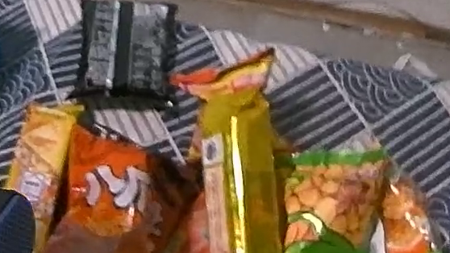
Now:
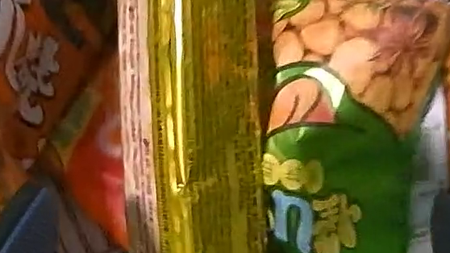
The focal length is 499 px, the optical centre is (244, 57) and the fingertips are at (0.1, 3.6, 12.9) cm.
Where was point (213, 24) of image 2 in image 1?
[256, 195]
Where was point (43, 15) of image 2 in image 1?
[154, 190]
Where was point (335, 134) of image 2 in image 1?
[319, 246]
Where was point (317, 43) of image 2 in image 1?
[307, 201]
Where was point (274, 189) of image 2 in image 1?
out of view
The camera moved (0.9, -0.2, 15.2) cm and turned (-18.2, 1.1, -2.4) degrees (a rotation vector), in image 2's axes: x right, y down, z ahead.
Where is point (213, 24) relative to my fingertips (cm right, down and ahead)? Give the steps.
In image 1: (256, 195)
Lens distortion: small
Corrected for the turn = (256, 195) rotated by (18.2, -1.1, 2.4) degrees = (244, 33)
Disparity in x = 244 − 213 = 31 px
Pixels from centre = 244 − 244 = 0 px
Depth = (focal length × move right − pixels from centre × move ahead) ÷ disparity = (499 × 0.9 − 0 × 15.2) ÷ 31 = (449.1 − 0) ÷ 31 = 449.1 ÷ 31 = 14.5 cm
Right of the camera = (x − centre x) × depth ÷ focal length = (213 − 244) × 14.5 ÷ 499 = -0.9 cm
Down from the camera = (y − centre y) × depth ÷ focal length = (24 − 57) × 14.5 ÷ 499 = -1.0 cm
From the fingertips = (right, down, depth) − fingertips = (-0.9, -1.0, 14.5) − (0.1, 3.6, 12.9) = (-1.0, -4.6, 1.6) cm
If I closed now, would that point be between the fingertips? no
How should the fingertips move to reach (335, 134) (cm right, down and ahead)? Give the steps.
In image 1: (319, 246)
Lens distortion: too large to triangulate
Estimated depth ≈ 14.3 cm
Right of the camera = (x − centre x) × depth ÷ focal length = (335 − 244) × 14.3 ÷ 499 = 2.6 cm
Down from the camera = (y − centre y) × depth ÷ focal length = (134 − 57) × 14.3 ÷ 499 = 2.2 cm
From the fingertips = (right, down, depth) − fingertips = (2.6, 2.2, 14.3) − (0.1, 3.6, 12.9) = (2.5, -1.4, 1.4) cm
If I closed now, would that point be between the fingertips? no
